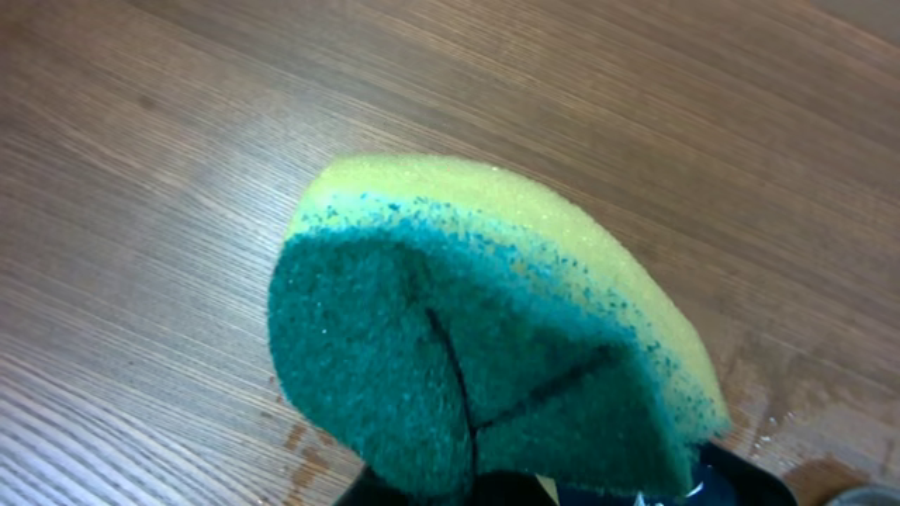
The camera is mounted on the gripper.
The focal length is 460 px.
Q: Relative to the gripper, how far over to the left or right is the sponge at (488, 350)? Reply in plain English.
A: About 6 mm right.
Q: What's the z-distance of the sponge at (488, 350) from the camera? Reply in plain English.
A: Roughly 58 mm.
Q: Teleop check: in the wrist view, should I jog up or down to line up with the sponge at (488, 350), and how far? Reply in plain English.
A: Nudge it 35 mm up.
